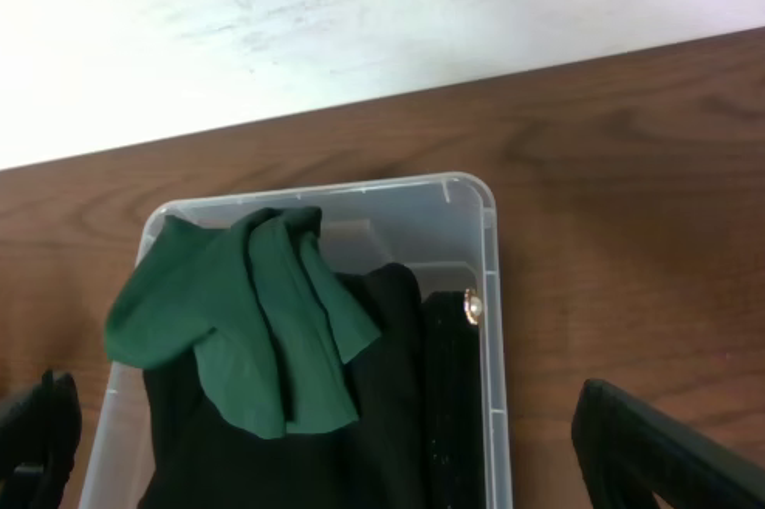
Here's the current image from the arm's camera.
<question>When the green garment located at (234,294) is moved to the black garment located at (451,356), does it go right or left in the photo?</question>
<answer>Right.</answer>
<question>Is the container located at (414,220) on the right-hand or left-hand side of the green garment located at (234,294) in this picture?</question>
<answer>Right.</answer>
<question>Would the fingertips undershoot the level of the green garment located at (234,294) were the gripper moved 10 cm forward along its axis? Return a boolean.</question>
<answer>True</answer>
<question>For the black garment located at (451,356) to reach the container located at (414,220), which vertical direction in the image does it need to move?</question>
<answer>Up.</answer>
